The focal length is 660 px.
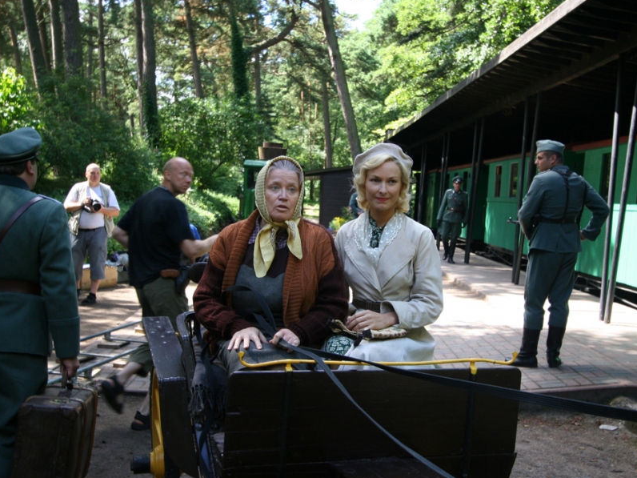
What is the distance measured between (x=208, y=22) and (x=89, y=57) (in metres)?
9.68

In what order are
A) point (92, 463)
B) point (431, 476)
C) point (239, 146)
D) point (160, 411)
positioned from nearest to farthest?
point (431, 476)
point (160, 411)
point (92, 463)
point (239, 146)

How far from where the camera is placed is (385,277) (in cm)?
317

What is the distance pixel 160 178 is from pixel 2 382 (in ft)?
68.1

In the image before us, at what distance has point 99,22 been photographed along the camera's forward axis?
1503 inches

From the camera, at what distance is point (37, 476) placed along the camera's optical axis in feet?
9.32

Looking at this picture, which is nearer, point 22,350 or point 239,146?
point 22,350

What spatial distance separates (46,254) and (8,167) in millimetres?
472

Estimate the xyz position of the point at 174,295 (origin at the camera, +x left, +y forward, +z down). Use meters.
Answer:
(1.09, 5.00, 0.43)

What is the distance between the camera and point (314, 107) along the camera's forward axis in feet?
196

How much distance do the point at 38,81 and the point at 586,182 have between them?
64.2ft

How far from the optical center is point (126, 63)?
53.6 metres

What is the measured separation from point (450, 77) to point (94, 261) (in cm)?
1934

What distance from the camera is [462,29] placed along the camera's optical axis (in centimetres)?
2465

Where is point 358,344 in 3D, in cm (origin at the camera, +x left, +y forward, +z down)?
(-18, 295, 48)

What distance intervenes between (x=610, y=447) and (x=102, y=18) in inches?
1543

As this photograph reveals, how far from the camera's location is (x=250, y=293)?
3036 mm

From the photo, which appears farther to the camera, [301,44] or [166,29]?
[166,29]

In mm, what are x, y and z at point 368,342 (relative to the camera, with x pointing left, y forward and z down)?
(-225, 2935, 464)

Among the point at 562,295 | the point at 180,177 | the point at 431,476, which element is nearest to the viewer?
the point at 431,476

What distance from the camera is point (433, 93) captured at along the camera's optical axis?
1067 inches

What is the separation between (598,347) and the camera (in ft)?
22.4

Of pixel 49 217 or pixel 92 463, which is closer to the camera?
pixel 49 217
